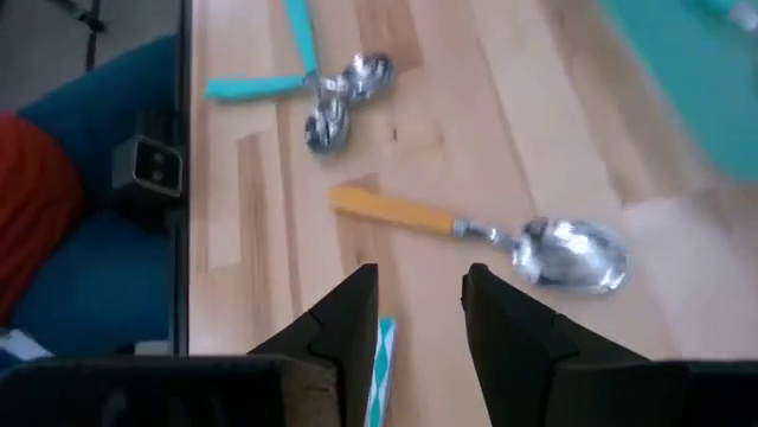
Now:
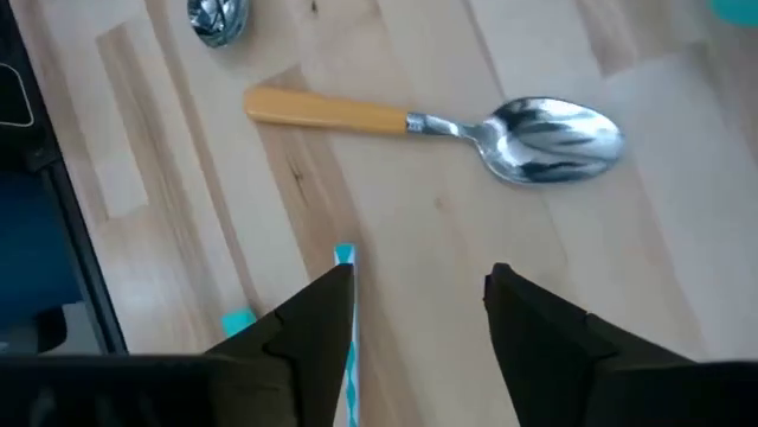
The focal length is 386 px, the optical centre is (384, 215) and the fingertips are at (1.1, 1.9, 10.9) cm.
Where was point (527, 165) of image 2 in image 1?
[547, 277]
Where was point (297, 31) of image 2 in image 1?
[380, 149]
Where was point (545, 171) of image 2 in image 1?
[562, 284]
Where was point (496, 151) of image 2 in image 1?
[523, 260]
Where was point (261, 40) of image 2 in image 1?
[352, 153]
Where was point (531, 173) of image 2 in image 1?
[550, 284]
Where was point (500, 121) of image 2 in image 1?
[527, 235]
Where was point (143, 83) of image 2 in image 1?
[260, 174]
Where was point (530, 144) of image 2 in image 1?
[551, 258]
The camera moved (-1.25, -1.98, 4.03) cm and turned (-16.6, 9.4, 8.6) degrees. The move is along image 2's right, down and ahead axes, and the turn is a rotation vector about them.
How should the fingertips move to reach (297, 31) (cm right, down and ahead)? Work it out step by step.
Match in image 1: (380, 149)
Lens distortion: small
With the camera's turn undone = (380, 149) rotated by (16.6, -9.4, -8.6) degrees = (292, 29)
Shift in x = 292 − 297 = -5 px, too small to triangulate
Estimated depth ≈ 21.3 cm
Right of the camera = (x − centre x) × depth ÷ focal length = (297 − 384) × 21.3 ÷ 386 = -4.8 cm
Down from the camera = (y − centre y) × depth ÷ focal length = (31 − 215) × 21.3 ÷ 386 = -10.2 cm
Offset = (right, down, depth) − fingertips = (-4.8, -10.2, 21.3) − (1.1, 1.9, 10.9) = (-5.9, -12.1, 10.4) cm
Between the fingers? no
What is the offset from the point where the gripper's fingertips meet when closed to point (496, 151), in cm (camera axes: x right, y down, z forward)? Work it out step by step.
Match in image 1: (523, 260)
Lens distortion: small
With the camera's turn undone = (523, 260) rotated by (16.6, -9.4, -8.6) degrees = (453, 132)
Shift in x = 453 − 496 = -43 px
Pixels from centre = 453 − 384 = 69 px
Depth = (focal length × move right − pixels from centre × move ahead) ÷ shift = (386 × (-1.25) − 69 × 4.03) ÷ (-43) = (-482.5 − 278.07) ÷ (-43) = -760.57 ÷ (-43) = 17.7 cm
Right of the camera = (x − centre x) × depth ÷ focal length = (496 − 384) × 17.7 ÷ 386 = 5.1 cm
Down from the camera = (y − centre y) × depth ÷ focal length = (151 − 215) × 17.7 ÷ 386 = -2.9 cm
Offset = (right, down, depth) − fingertips = (5.1, -2.9, 17.7) − (1.1, 1.9, 10.9) = (4.0, -4.8, 6.8) cm
Between the fingers? no
